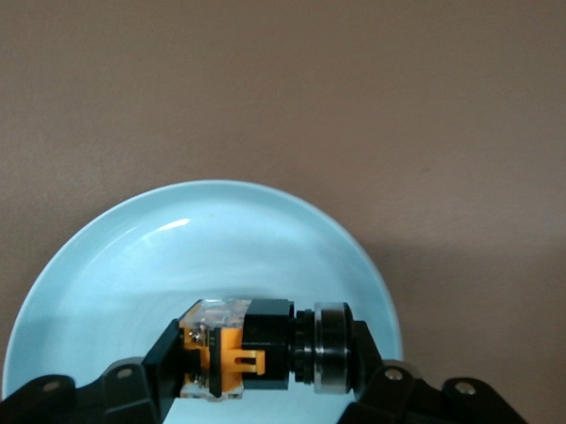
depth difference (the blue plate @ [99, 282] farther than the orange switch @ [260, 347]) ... 47 millimeters
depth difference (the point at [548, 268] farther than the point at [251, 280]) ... 33 millimeters
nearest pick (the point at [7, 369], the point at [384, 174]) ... the point at [7, 369]
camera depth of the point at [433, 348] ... 212 millimeters
